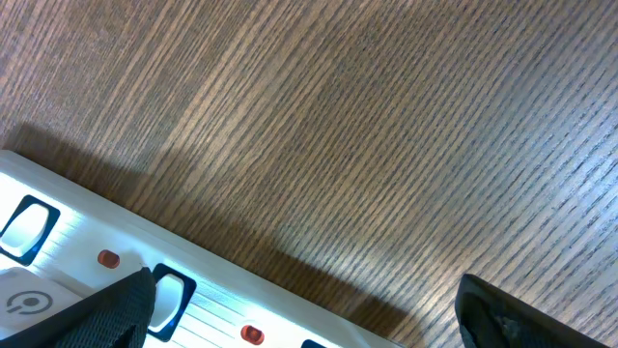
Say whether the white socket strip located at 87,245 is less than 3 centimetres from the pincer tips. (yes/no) no
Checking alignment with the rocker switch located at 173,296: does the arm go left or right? left
